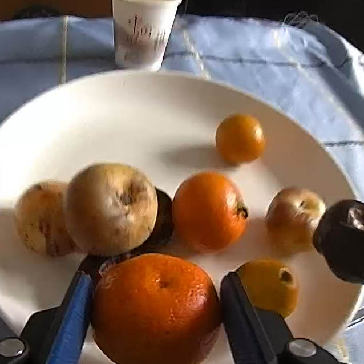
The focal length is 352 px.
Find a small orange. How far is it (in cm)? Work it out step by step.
Position in the image: (240, 137)
Edge pixels: (231, 115), (247, 163)
Span in pixels = √((247 - 231)² + (163 - 115)²) = 51 px
Actual span ≈ 3.8 cm
Depth = focal length × actual span / span in pixels = 352 × 3.8 / 51 = 26.2 cm
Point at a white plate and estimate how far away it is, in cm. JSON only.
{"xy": [46, 116], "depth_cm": 24.7}
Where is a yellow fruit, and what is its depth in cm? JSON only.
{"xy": [268, 286], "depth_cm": 15.9}
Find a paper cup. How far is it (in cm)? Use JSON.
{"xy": [145, 25], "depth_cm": 31.6}
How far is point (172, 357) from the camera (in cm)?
10.2
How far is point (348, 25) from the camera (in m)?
1.158
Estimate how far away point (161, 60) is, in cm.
36.7
